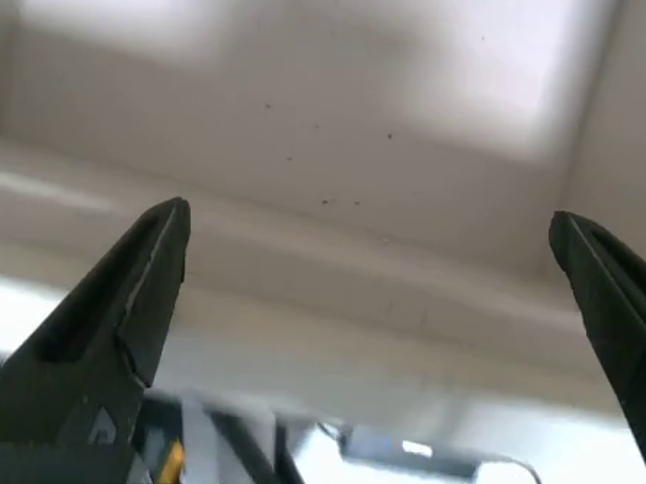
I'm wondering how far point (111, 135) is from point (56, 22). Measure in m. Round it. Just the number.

0.06

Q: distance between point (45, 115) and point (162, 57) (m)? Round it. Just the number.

0.07

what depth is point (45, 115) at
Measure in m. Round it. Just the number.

0.26

